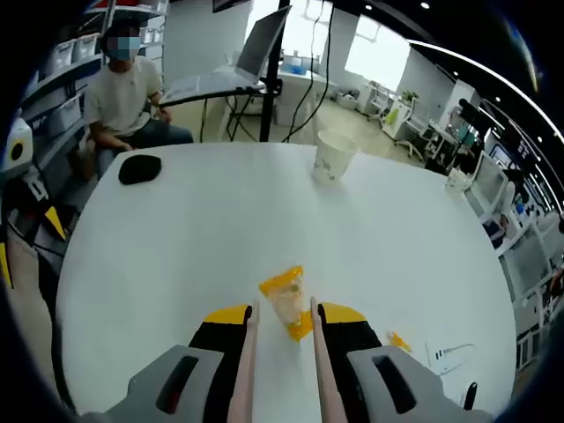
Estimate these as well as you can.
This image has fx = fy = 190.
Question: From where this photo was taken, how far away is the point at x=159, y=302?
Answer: 6.4in.

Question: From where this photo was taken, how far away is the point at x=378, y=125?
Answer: 130.0in.

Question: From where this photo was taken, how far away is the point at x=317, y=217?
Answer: 11.2in.

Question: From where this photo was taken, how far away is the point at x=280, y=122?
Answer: 76.5in.

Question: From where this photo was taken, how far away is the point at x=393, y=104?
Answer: 104.2in.

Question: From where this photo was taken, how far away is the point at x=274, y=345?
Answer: 6.4in.

